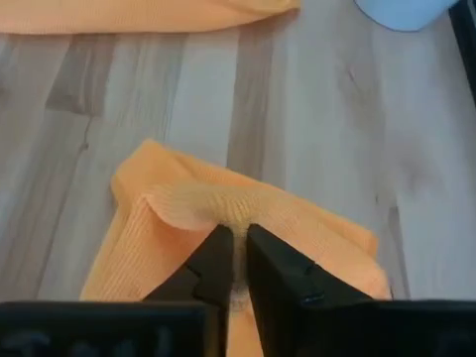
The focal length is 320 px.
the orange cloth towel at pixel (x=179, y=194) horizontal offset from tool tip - 1 inch left
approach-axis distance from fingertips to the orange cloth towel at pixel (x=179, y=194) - 2 inches
